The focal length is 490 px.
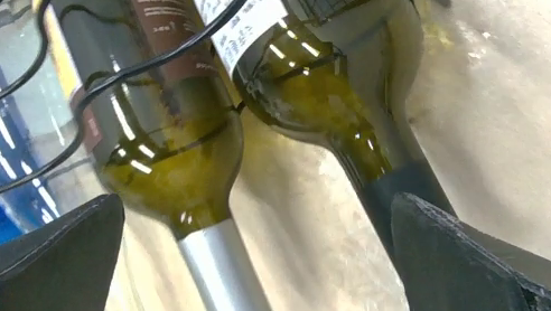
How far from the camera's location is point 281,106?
0.565 feet

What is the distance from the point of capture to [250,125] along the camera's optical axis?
0.886 feet

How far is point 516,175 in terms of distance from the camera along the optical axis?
0.669 feet

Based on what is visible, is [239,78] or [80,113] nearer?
[239,78]

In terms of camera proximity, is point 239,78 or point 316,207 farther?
point 316,207

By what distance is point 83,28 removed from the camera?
8.43 inches

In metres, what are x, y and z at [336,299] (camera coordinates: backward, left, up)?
(-0.252, -0.031, -0.073)

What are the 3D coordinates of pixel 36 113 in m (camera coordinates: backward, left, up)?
(-0.274, 0.138, 0.024)

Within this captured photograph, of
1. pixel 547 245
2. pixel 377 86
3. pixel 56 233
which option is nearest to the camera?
pixel 56 233

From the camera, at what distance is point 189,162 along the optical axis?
21.1 cm

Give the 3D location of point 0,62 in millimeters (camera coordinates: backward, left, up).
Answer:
(-283, 165, 56)

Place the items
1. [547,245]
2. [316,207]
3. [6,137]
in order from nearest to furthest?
[547,245]
[316,207]
[6,137]

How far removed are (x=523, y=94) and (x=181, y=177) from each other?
0.146 meters

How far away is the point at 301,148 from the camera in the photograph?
0.254 metres

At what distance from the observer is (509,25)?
200 millimetres

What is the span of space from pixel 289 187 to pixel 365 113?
102 mm

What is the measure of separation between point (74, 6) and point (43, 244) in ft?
0.490

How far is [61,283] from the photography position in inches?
3.98

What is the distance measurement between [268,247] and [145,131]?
101 mm

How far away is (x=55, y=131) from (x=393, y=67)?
0.651ft

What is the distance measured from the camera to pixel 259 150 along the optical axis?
0.881 ft

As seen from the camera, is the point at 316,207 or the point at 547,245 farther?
the point at 316,207

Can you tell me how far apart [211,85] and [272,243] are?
0.319ft
